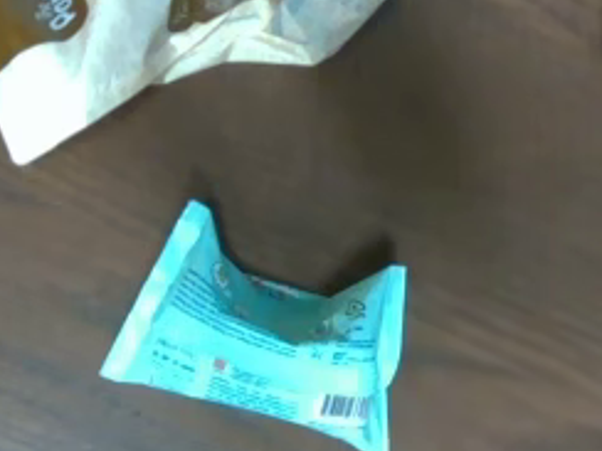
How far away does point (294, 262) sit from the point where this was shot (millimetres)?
Point (294, 262) sits about 383 mm away.
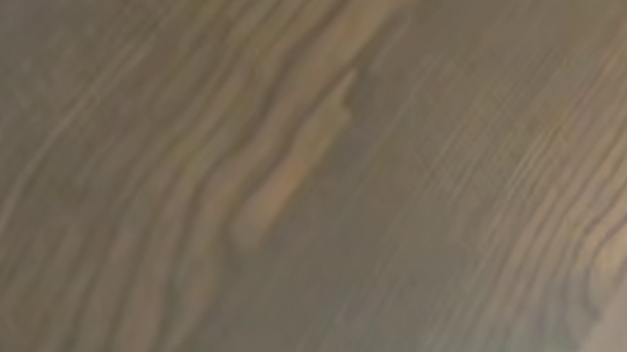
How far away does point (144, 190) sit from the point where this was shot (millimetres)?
Point (144, 190) sits about 439 mm away.
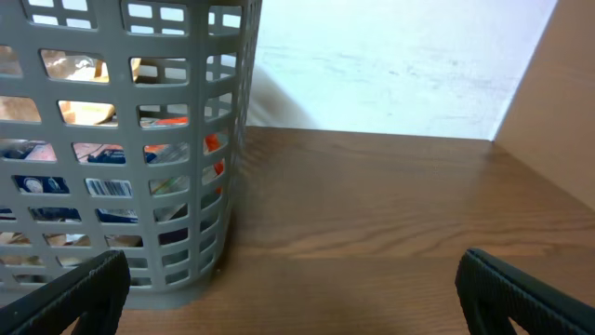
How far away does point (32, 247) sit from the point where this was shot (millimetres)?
Point (32, 247) sits about 191 mm away.
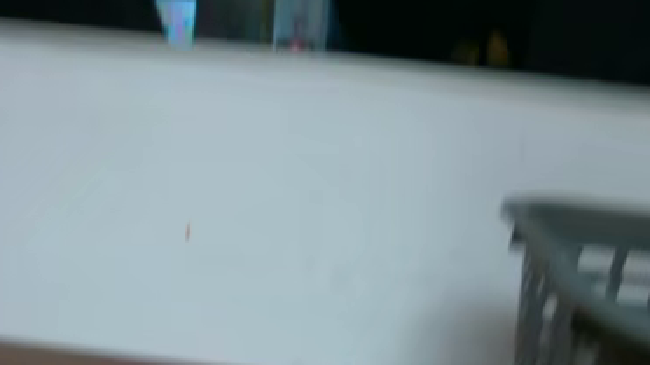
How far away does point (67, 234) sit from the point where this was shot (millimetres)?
Point (67, 234) sits about 675 mm away.
